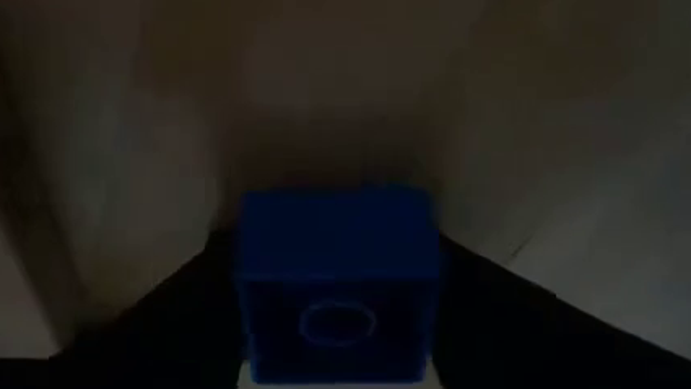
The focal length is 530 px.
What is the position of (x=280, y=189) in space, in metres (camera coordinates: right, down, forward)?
(-0.012, -0.001, 0.098)

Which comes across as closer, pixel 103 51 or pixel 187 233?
pixel 103 51

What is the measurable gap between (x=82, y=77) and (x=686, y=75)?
3.83 inches

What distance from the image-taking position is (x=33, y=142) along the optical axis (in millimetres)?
87

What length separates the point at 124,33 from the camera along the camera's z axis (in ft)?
0.248

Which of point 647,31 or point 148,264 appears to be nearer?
point 647,31

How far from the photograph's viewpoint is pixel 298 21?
7.7cm

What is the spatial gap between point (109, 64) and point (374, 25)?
42mm

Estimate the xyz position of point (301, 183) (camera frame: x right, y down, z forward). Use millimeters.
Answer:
(-8, -2, 98)

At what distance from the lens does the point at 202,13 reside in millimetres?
75

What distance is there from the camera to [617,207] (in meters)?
0.108

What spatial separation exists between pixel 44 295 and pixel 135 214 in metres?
0.024

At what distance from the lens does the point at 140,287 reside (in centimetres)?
11.5

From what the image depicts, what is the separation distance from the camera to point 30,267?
9.2 cm

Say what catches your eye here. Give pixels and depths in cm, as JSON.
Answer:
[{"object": "small blue brick", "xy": [335, 297], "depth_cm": 9.0}]

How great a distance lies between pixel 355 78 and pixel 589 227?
0.194ft

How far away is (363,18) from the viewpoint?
0.255ft
